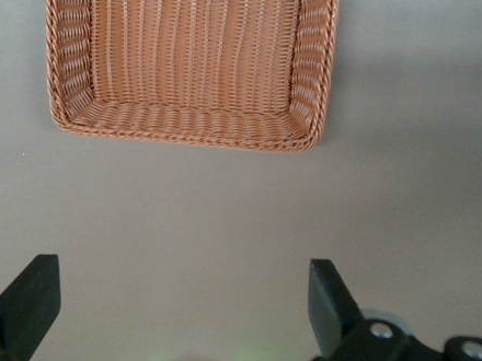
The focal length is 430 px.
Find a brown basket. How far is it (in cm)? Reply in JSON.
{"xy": [187, 39], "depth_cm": 56.6}
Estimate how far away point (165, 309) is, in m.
0.656
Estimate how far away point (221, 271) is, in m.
0.639
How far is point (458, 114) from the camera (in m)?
0.575
